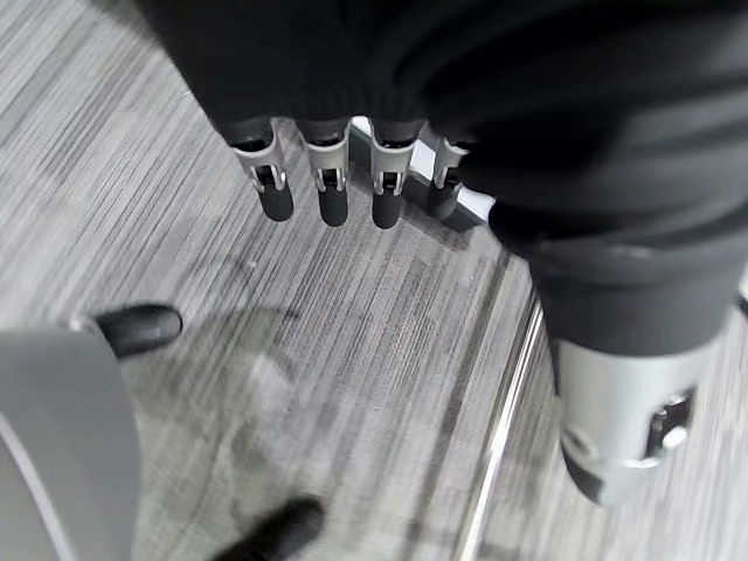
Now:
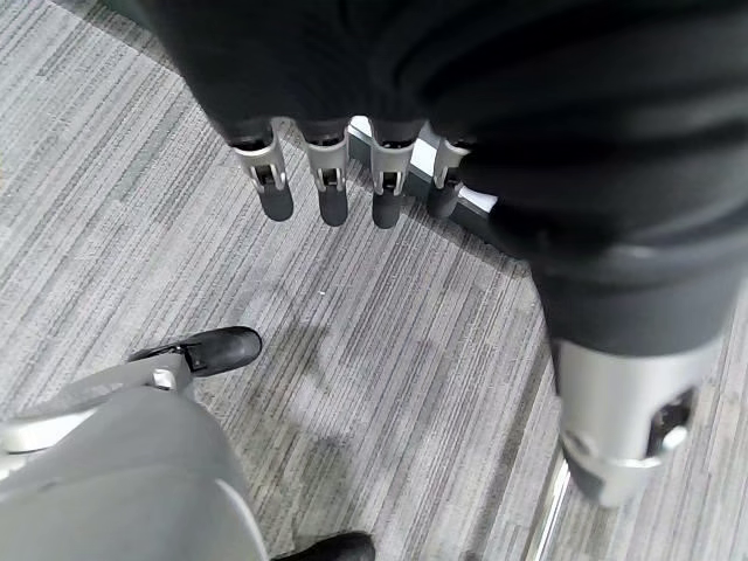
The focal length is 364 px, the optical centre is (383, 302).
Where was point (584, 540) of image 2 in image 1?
[520, 496]
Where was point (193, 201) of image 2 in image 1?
[90, 155]
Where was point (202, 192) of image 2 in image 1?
[102, 145]
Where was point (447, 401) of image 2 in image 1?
[388, 375]
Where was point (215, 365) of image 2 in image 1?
[124, 346]
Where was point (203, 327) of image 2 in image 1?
[110, 304]
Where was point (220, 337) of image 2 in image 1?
[128, 316]
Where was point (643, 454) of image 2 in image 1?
on the gripper
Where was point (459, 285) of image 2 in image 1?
[401, 258]
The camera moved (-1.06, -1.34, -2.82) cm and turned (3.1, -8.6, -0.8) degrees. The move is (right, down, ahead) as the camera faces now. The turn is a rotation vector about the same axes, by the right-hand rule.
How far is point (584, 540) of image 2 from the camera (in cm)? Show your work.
Match in image 1: (520, 496)
Lens distortion: small
Without the rotation = (520, 496) rotated by (-3.1, 8.6, 0.8) degrees = (589, 540)
Parallax in x = 589 - 584 = 5 px, too small to triangulate
Depth by eye ≈ 73.2 cm
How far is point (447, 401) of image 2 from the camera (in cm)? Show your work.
Match in image 1: (388, 375)
Lens distortion: small
Without the rotation = (388, 375) rotated by (-3.1, 8.6, 0.8) degrees = (442, 397)
Parallax in x = 442 - 447 = -5 px, too small to triangulate
Depth by eye ≈ 67.8 cm
